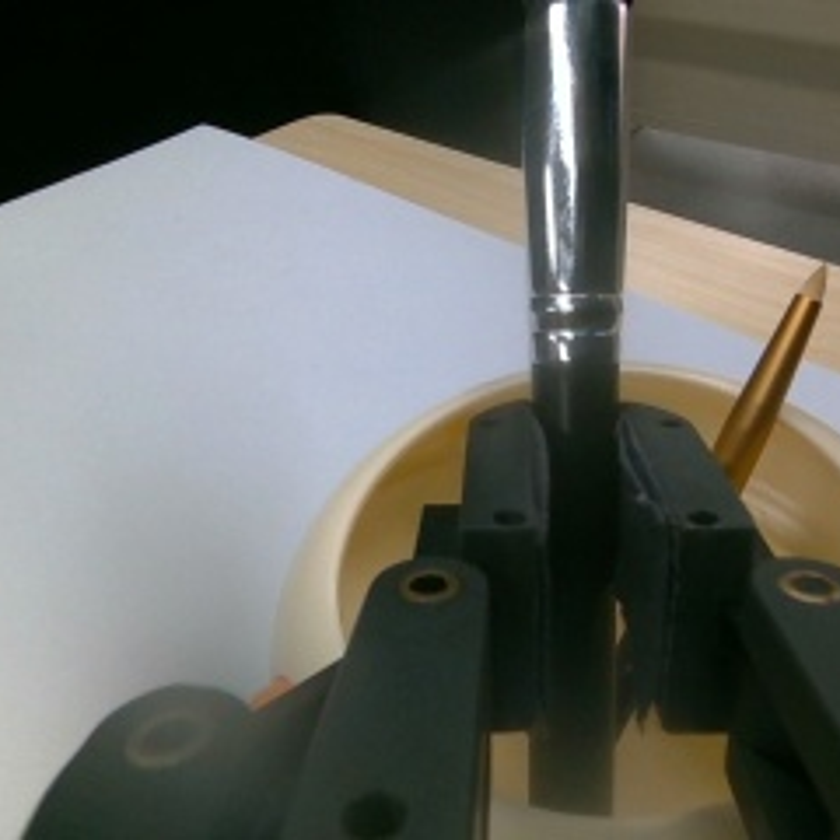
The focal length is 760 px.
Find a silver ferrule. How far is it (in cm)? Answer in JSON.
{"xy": [593, 215], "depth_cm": 8.2}
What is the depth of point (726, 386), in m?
0.13
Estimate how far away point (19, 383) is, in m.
0.33
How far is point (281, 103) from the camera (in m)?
0.94
